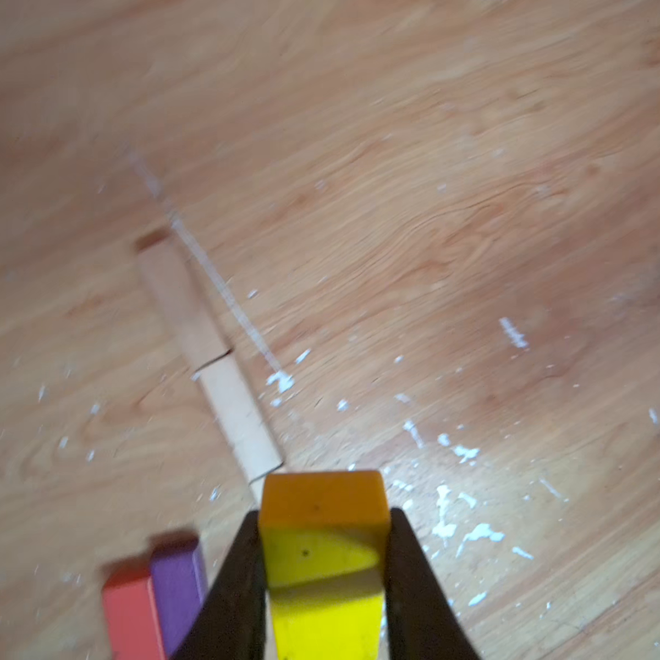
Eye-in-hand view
If you cut the photo vertically between the plain wood block at (163, 267) and the yellow block at (324, 512), would the yellow block at (324, 512) be on the left-hand piece?
Answer:
no
With pixel columns counted from the left edge, is the centre column minus the purple block at (177, 567)'s column negative or positive?
Answer:
positive
If both were identical tools, which would look larger to this wrist camera, the yellow block at (324, 512) or the plain wood block at (163, 267)?
Answer:
the yellow block
To get the yellow block at (324, 512) sliding away from the purple block at (177, 567), which side of it do I hit, left or right, camera view?
Answer:
left
